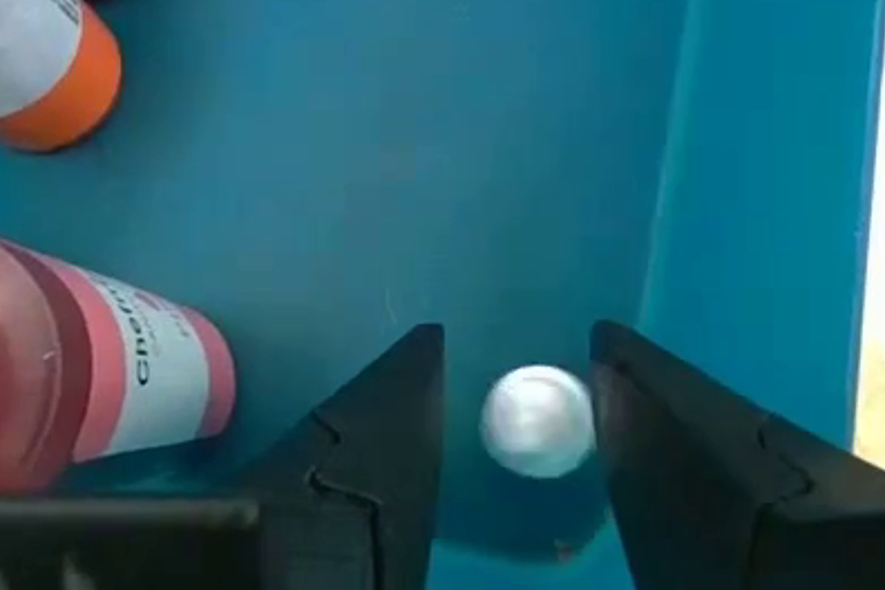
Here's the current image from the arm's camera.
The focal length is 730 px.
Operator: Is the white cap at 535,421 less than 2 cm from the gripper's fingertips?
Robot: Yes
